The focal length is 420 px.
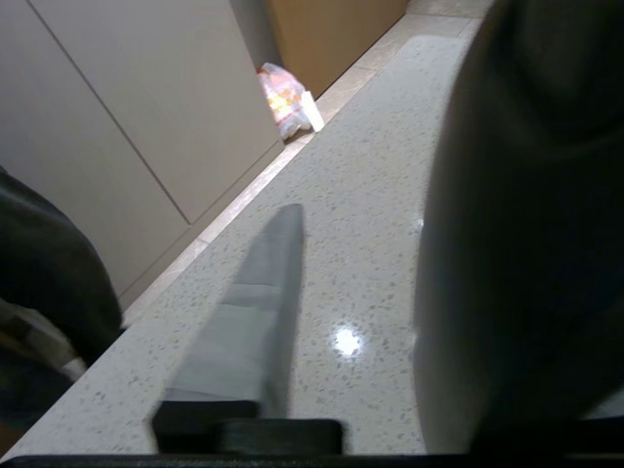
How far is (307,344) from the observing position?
0.26 metres

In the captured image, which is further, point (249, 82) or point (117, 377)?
point (249, 82)

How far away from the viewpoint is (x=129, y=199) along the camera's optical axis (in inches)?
53.99

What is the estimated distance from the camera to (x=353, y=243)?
0.990 ft

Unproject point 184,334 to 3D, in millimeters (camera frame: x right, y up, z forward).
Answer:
(-85, -68, 291)

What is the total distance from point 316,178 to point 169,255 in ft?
4.26

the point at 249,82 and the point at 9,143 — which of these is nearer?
the point at 9,143

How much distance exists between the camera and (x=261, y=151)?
1.78 metres

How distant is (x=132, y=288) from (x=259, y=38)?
1.14 meters

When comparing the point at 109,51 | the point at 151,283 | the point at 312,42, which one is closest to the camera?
the point at 109,51

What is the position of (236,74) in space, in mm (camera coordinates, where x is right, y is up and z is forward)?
(-269, 581, 1577)

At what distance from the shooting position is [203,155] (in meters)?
1.55

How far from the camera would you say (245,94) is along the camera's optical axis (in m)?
1.63

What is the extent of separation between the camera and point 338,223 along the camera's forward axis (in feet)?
1.04

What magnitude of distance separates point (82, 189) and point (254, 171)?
68.0cm

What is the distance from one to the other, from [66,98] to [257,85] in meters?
0.70

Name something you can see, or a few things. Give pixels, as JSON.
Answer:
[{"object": "dark kettle", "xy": [581, 227]}]

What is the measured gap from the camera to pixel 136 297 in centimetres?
147.8
